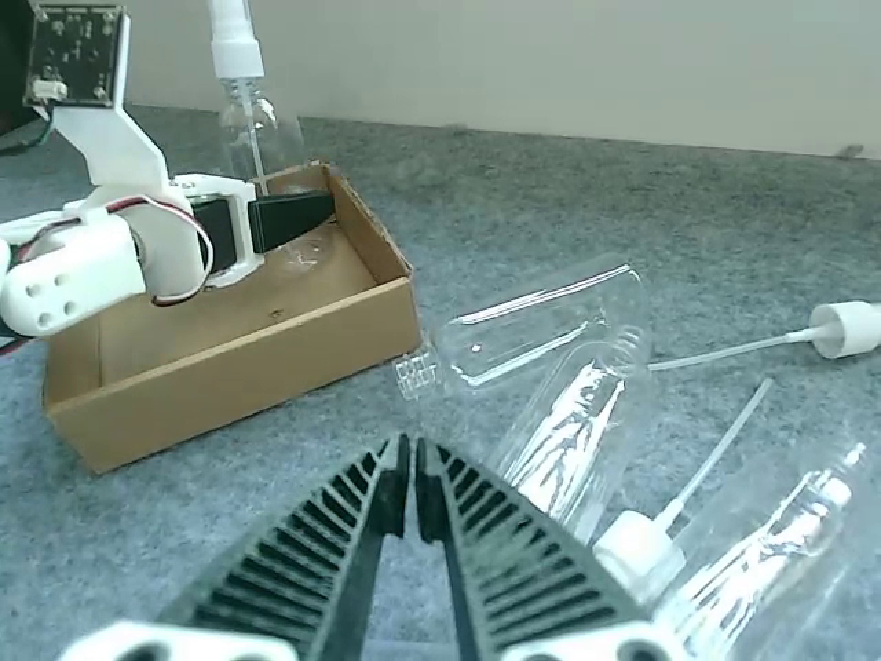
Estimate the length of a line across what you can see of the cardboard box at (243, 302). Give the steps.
Real size ≈ 15.8 cm
Endpoints: (45, 383), (392, 243)
Size in the image = √((392 − 45)² + (383 − 243)²) = 374 px
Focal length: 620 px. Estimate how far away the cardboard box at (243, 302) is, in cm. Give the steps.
Depth = focal length × real size ÷ size in the image = 620 × 15.8 ÷ 374 = 26.2 cm
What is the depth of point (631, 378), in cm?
27.1
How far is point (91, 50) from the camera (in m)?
0.22
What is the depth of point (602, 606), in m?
0.08
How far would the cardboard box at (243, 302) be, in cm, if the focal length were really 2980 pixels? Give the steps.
Depth = focal length × real size ÷ size in the image = 2980 × 15.8 ÷ 374 = 125.9 cm
